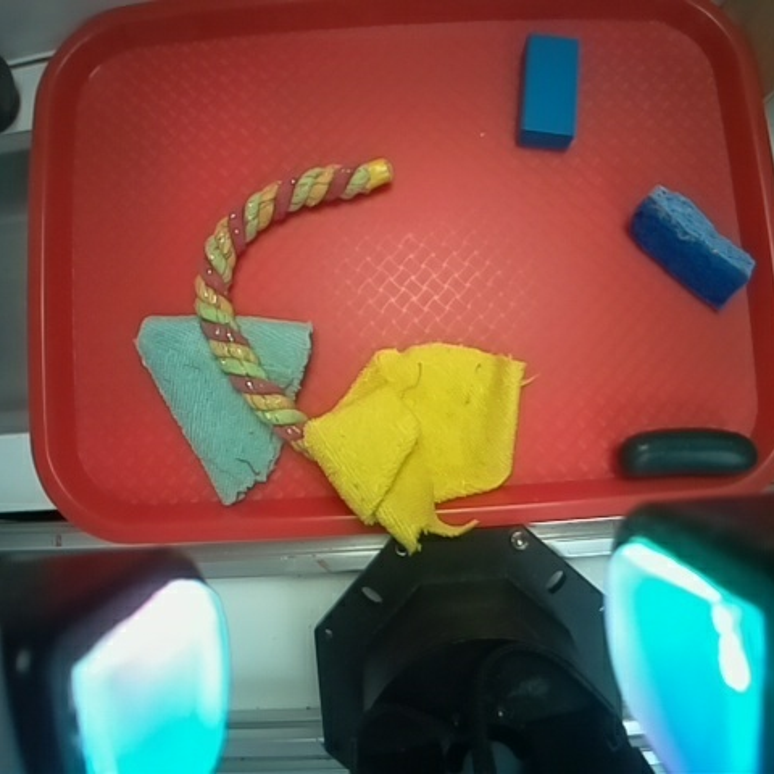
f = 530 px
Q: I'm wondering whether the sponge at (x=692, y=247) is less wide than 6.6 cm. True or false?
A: True
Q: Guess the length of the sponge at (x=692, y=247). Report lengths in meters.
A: About 0.065 m
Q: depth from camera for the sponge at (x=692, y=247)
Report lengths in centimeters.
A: About 25.4 cm
